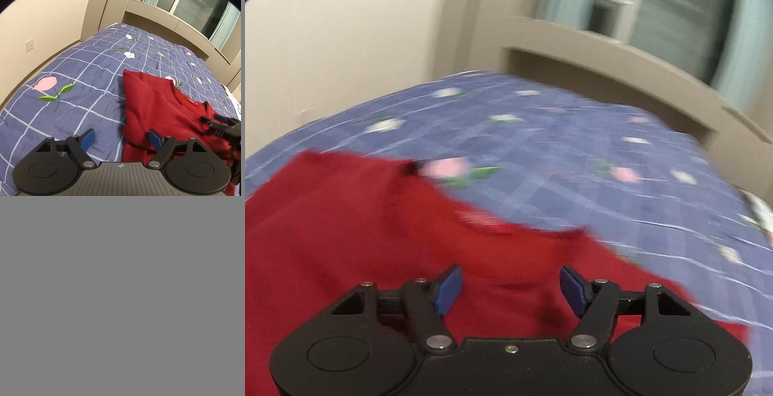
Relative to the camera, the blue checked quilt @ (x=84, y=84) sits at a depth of 21 cm.
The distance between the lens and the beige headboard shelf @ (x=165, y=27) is 117 cm.
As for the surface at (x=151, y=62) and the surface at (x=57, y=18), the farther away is the surface at (x=57, y=18).
